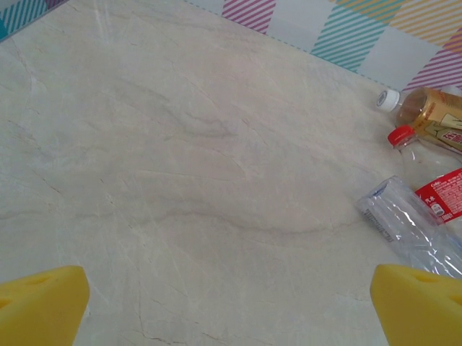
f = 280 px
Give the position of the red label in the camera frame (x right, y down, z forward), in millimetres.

(243, 28, 313)

